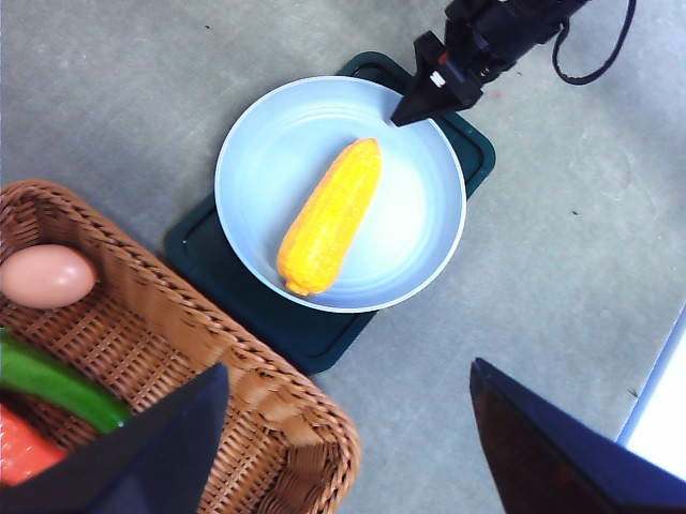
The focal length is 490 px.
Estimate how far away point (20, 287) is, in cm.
32.2
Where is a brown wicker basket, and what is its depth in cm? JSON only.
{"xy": [144, 332], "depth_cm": 35.9}
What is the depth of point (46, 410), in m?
0.326
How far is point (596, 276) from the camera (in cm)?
44.0
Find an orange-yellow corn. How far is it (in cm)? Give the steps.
Location: (319, 236)
Edge pixels: (307, 202), (357, 227)
Size in the image = √((357 − 307)² + (227 − 202)²) = 56 px
Actual size ≈ 4.4 cm
Distance = focal length × actual size ÷ size in the image = 490 × 4.4 ÷ 56 = 38.5 cm
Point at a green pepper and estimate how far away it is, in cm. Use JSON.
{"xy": [29, 372], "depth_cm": 31.0}
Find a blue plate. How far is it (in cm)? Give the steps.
Location: (284, 141)
Edge pixels: (241, 116), (437, 274)
Size in the image = √((437 − 241)² + (274 − 116)²) = 252 px
Actual size ≈ 20.9 cm
Distance = focal length × actual size ÷ size in the image = 490 × 20.9 ÷ 252 = 40.6 cm
